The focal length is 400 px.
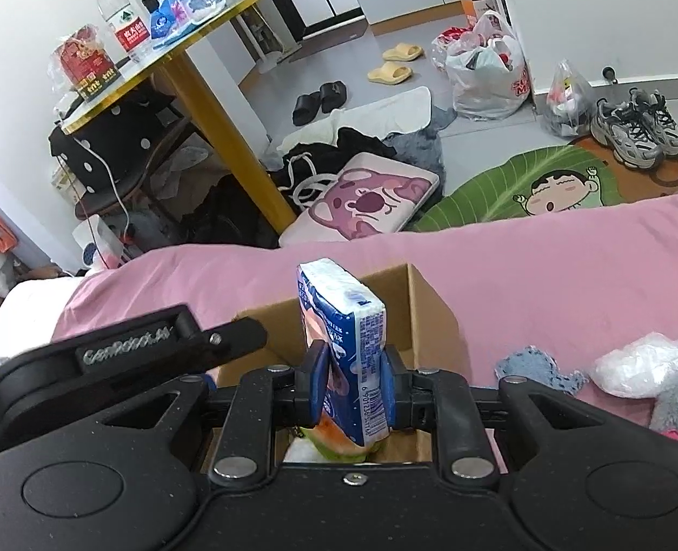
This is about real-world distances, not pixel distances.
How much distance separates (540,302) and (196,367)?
0.252m

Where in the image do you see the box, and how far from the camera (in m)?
(430, 308), 0.235 m

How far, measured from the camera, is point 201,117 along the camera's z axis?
83.3cm

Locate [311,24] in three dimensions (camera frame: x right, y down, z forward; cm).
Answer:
(-21.9, -185.6, 257.3)

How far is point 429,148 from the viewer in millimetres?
1186

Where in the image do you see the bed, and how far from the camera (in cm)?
(586, 265), 28.1 cm

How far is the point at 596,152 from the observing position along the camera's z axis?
88.4cm

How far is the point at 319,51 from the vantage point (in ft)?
7.702

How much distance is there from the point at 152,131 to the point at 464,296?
1.217 m

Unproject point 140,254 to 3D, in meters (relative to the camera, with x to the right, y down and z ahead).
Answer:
(-0.662, -0.063, 1.229)

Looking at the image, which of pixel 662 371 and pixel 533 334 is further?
pixel 533 334

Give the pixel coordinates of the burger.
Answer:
(338, 440)

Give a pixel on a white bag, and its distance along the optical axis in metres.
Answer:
(638, 370), 0.178 metres

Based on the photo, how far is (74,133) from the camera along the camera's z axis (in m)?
0.950

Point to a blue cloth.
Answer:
(538, 373)

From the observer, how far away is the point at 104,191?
3.703ft

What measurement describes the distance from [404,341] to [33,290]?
3.275ft

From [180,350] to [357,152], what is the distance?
1.147 metres

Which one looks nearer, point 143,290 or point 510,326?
point 510,326

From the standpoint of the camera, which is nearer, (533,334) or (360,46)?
(533,334)

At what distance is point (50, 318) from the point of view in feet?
2.174

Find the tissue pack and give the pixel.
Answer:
[346, 346]

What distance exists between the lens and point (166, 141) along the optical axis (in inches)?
44.38
